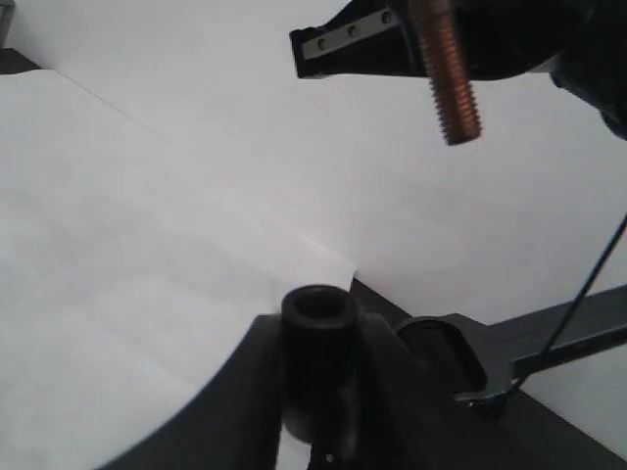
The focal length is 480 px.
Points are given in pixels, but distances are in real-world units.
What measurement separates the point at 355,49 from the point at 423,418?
0.18m

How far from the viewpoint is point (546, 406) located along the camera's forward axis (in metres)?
0.77

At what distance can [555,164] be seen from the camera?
0.62 m

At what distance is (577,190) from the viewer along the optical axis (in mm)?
623

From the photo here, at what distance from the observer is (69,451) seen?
1.153 ft

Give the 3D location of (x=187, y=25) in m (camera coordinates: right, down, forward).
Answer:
(-0.173, -0.258, 0.667)

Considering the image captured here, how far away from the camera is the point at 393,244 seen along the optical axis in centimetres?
72.0

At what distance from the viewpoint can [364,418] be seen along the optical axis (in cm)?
9.7

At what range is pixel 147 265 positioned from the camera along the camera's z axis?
540mm

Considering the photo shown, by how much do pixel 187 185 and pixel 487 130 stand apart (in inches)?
16.51

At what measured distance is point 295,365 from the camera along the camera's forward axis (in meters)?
0.10

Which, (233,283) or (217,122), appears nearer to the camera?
(233,283)

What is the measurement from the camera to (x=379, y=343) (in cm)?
9.8

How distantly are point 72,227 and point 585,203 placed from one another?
618 millimetres

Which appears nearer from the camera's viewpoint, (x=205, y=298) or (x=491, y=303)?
(x=205, y=298)

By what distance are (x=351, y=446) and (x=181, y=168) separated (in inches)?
26.37

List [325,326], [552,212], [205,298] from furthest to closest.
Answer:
[552,212] → [205,298] → [325,326]

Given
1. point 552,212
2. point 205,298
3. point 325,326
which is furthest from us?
point 552,212

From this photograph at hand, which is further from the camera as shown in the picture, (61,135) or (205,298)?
(61,135)

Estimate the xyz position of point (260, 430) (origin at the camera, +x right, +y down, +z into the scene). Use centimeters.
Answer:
(-0.8, 3.4, 7.6)

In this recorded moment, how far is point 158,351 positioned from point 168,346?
0.01 m

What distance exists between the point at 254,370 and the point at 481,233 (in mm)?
640

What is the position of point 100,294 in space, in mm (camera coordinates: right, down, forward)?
(-209, 79, 477)
